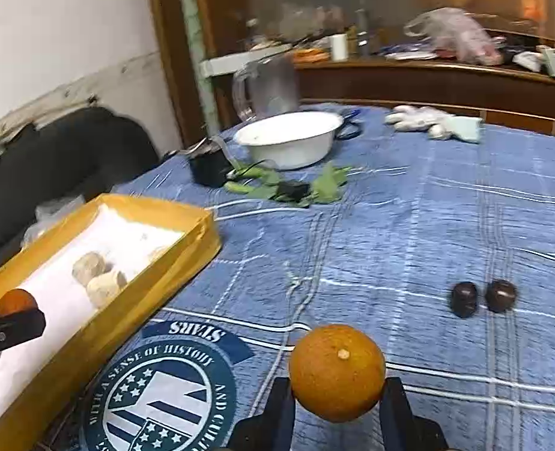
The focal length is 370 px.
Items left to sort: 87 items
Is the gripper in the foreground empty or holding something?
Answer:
Holding something
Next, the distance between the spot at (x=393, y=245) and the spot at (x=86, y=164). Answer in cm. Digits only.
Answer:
118
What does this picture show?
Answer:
A gripper holds a round orange fruit over a table with a blue denim-look cover, with a yellow-edged tray to the left, two small dark round objects to the right, and a white bowl and other items further back.
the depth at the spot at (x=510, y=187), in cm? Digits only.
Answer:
39
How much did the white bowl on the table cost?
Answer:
I can't tell what the white bowl cost from the photo.
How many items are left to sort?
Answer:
There are 87 items left to sort.
